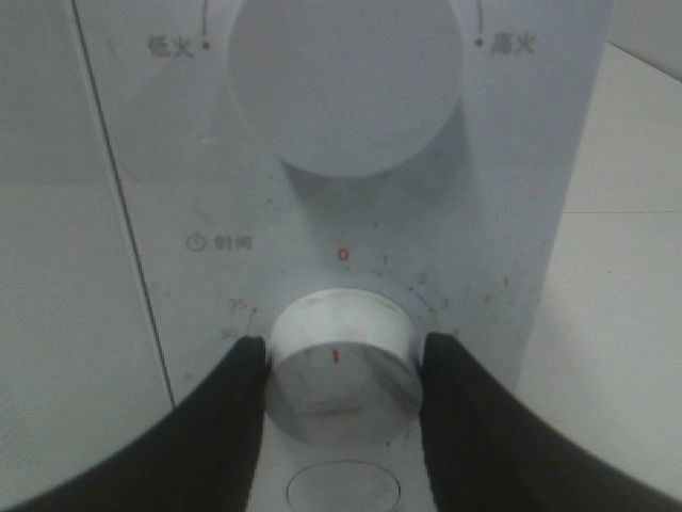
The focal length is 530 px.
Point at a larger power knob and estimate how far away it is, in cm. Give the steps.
Pixel: (346, 80)
Edges: (231, 89), (459, 89)
Span in pixels = 459 − 231 = 228 px
Actual span ≈ 3.7 cm
Distance from the camera = focal length × actual span / span in pixels = 530 × 3.7 / 228 = 8.6 cm
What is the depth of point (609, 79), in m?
0.750
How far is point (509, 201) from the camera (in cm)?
11.5
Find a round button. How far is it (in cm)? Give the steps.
Pixel: (343, 492)
Edges: (288, 485), (400, 485)
Span in pixels = 400 − 288 = 112 px
Actual span ≈ 3.5 cm
Distance from the camera = focal length × actual span / span in pixels = 530 × 3.5 / 112 = 16.6 cm
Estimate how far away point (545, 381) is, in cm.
27.5
